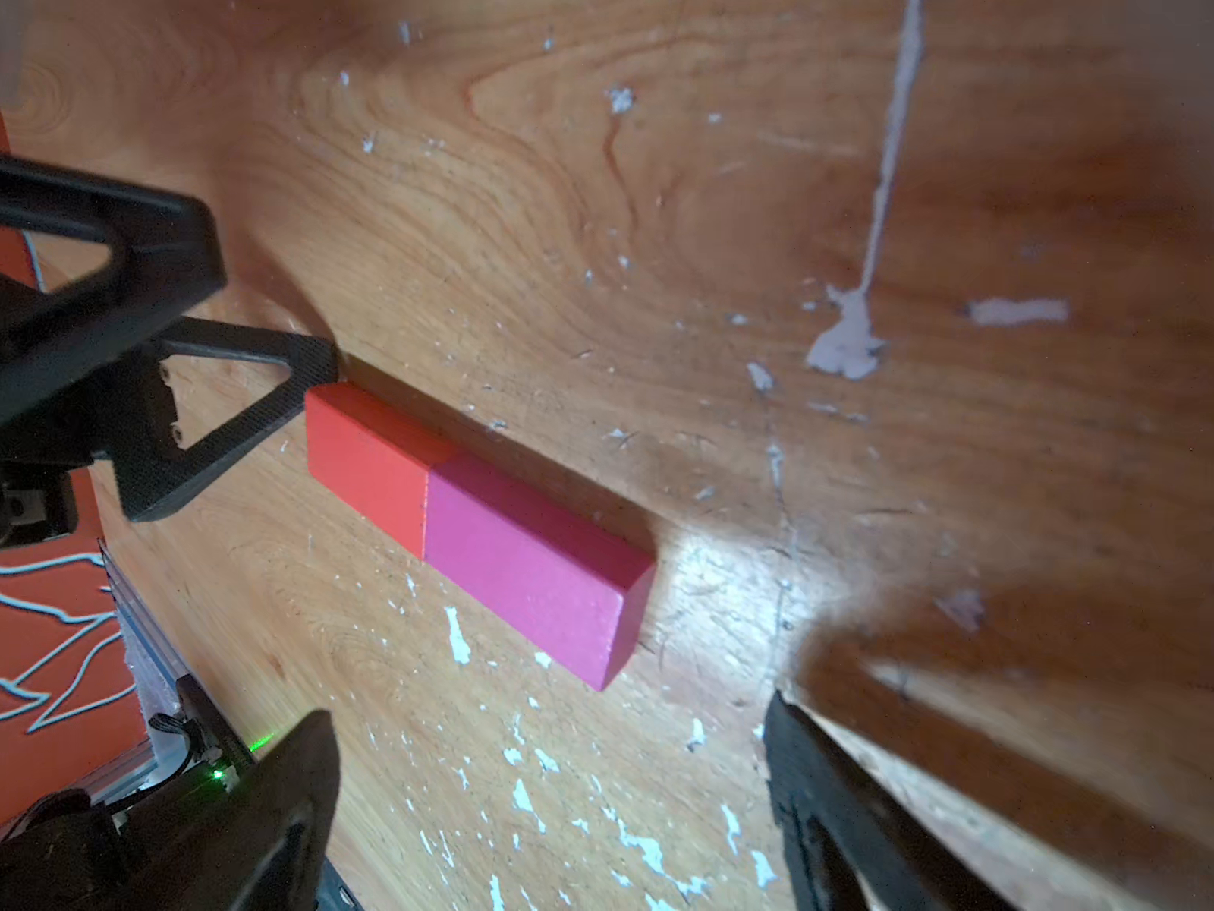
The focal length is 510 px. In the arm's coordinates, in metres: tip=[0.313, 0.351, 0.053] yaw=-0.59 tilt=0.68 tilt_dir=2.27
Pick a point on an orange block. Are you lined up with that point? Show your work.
Orange block: pixel (372, 453)
Going straight down, the gripper lands at: (626, 663)
Gap right in the picture ≈ -0.082 m
Gap up in the picture ≈ 0.031 m
Picture right, in the arm's axes = (cos(yaw), sin(yaw)) = (cos(-0.59), sin(-0.59)) = (0.831, -0.556)
Picture up, in the arm's axes = (-sin(yaw), cos(yaw)) = (0.556, 0.831)
Move = gap right * picture right + gap up * picture up = -0.082 * (0.831, -0.556) + 0.031 * (0.556, 0.831) = (-0.051, 0.071) m
Target = tip + move = (0.313, 0.351) + (-0.051, 0.071) = (0.262, 0.422) m
Distance to move = sqrt((-0.051)^2 + 0.071^2) = 0.087 m
Lined up (within 0.02 m)? 0.087 >= 0.02, so no
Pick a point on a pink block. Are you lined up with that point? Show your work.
Pink block: pixel (564, 580)
Going straight down, the gripper lands at: (626, 663)
Gap right in the picture ≈ -0.013 m
Gap up in the picture ≈ 0.016 m
Picture right, in the arm's axes = (cos(yaw), sin(yaw)) = (cos(-0.59), sin(-0.59)) = (0.831, -0.556)
Picture up, in the arm's axes = (-sin(yaw), cos(yaw)) = (0.556, 0.831)
Move = gap right * picture right + gap up * picture up = -0.013 * (0.831, -0.556) + 0.016 * (0.556, 0.831) = (-0.002, 0.021) m
Target = tip + move = (0.313, 0.351) + (-0.002, 0.021) = (0.311, 0.372) m
Distance to move = sqrt((-0.002)^2 + 0.021^2) = 0.021 m
Lined up (within 0.02 m)? 0.021 >= 0.02, so no
